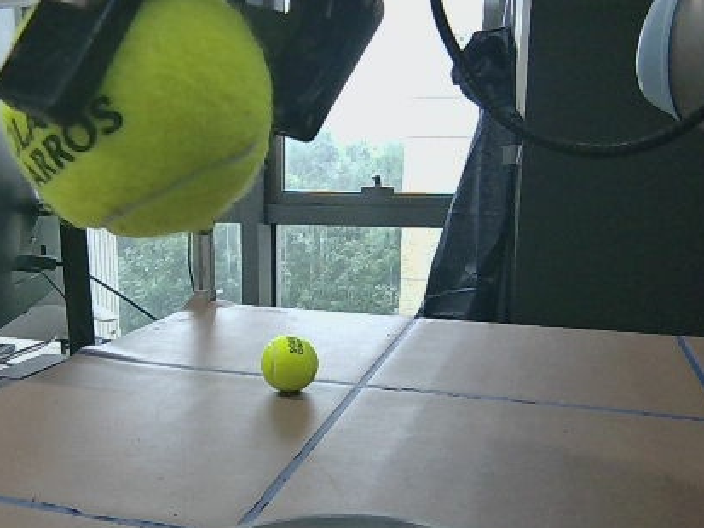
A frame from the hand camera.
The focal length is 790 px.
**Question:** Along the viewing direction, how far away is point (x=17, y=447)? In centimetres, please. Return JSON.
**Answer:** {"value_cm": 73.9}

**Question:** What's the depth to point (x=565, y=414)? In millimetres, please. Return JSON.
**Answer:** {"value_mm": 871}

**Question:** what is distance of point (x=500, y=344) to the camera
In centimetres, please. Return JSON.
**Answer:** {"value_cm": 117.2}

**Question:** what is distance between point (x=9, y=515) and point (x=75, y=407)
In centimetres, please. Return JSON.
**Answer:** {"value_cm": 26.2}

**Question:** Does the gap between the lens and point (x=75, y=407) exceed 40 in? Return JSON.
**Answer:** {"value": false}

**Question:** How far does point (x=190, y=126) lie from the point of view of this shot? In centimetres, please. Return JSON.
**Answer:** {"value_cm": 19.2}

